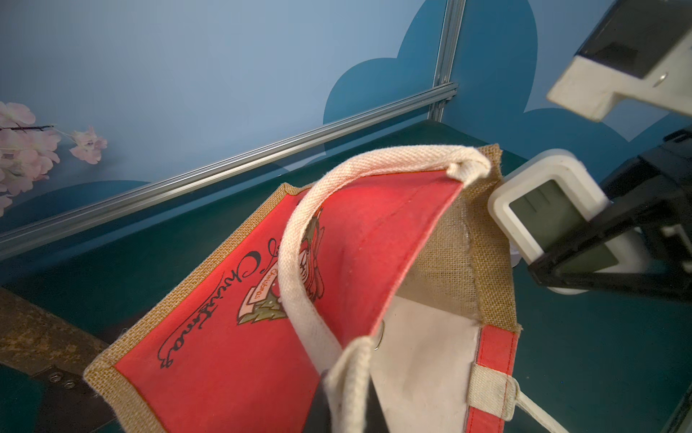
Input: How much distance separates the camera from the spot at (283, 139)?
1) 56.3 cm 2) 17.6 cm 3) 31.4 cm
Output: 1) 56.3 cm
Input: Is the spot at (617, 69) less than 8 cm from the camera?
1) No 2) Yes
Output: 1) No
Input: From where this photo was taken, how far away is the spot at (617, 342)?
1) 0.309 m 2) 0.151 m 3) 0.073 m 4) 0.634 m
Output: 1) 0.309 m
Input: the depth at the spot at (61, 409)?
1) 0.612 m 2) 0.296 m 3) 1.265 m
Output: 2) 0.296 m
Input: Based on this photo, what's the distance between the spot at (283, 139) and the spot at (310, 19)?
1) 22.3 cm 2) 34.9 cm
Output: 1) 22.3 cm
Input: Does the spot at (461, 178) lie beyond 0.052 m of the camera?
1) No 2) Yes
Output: 2) Yes
